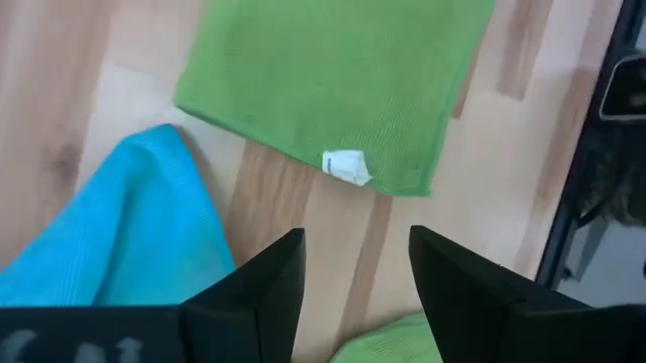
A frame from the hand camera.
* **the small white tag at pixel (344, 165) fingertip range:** 8 centimetres
